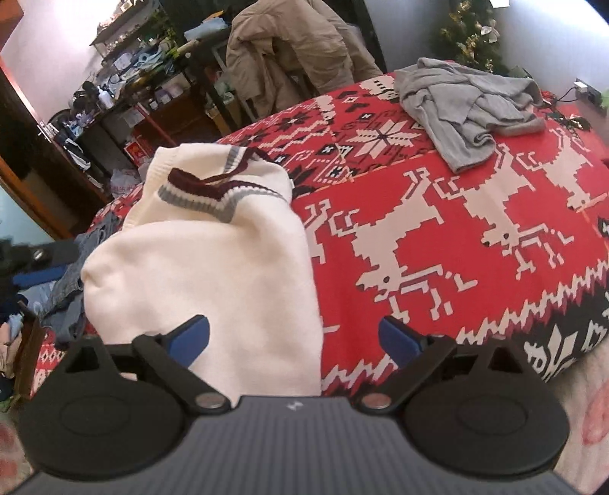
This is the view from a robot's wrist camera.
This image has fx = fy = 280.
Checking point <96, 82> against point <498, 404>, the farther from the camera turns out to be point <96, 82>.
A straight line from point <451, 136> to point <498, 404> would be 31 centimeters long.
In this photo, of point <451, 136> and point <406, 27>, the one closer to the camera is point <451, 136>.
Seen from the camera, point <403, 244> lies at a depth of 23 centimeters.
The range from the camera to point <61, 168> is 186 centimeters.
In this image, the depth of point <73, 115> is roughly 156 centimeters.
